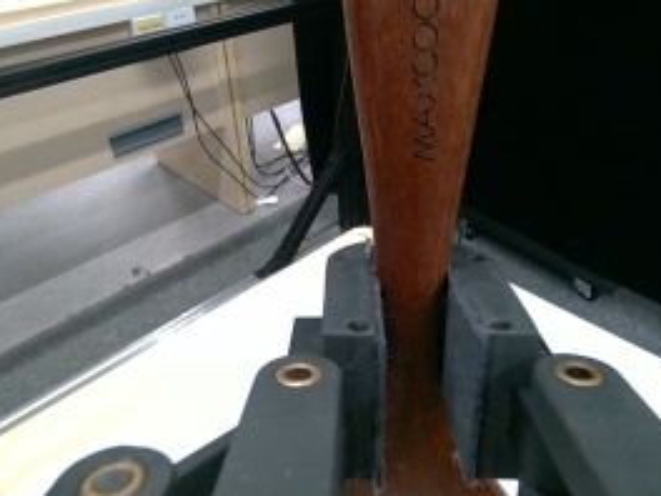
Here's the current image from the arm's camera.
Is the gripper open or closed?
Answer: The gripper is closed around an object, which keeps its jaws apart.
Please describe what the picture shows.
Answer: The picture shows a dark gripper holding a reddish-brown wooden object with engraved lettering above a white surface, with pale furniture and a grey floor in the background.
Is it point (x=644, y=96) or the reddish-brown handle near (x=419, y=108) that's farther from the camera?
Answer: point (x=644, y=96)
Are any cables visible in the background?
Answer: Yes, dark cables are visible in the background.
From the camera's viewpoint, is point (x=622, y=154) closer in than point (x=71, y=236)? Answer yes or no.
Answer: Yes
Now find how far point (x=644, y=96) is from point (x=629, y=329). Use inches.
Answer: 23.7
